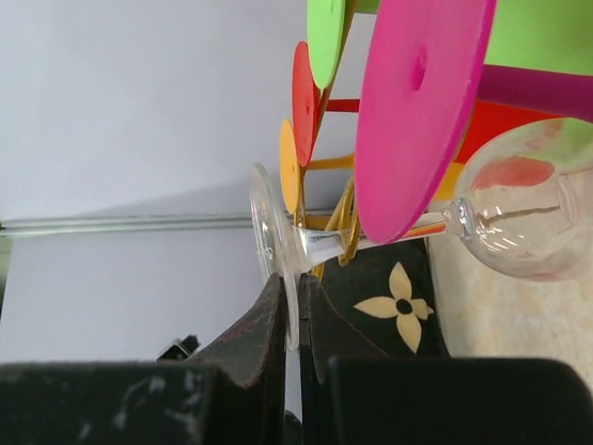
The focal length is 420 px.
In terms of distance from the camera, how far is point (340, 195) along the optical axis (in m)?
1.019

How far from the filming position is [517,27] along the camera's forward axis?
18.2cm

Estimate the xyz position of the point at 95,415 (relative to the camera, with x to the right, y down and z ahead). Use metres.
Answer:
(-0.015, 0.014, 0.031)

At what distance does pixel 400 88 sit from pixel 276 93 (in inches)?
22.58

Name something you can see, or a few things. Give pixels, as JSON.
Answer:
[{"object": "wine glass rack", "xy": [343, 218]}, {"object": "clear wine glass", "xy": [533, 225]}]

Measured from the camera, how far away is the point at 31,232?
0.997 meters

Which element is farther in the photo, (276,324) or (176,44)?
(176,44)

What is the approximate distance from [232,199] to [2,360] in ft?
2.001

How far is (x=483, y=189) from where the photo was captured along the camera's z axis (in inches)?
6.11

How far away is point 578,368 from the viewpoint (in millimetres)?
469

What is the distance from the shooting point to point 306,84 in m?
0.257

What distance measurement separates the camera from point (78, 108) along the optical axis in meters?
0.630

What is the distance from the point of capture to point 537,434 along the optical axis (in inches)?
1.18

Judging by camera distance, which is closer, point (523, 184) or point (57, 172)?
point (523, 184)

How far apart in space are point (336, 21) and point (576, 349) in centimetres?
48.4

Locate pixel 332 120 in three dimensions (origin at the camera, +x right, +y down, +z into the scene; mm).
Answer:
(63, -177, 723)

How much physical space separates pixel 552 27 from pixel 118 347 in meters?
1.003

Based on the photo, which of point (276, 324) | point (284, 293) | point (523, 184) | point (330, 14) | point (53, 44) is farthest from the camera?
point (53, 44)
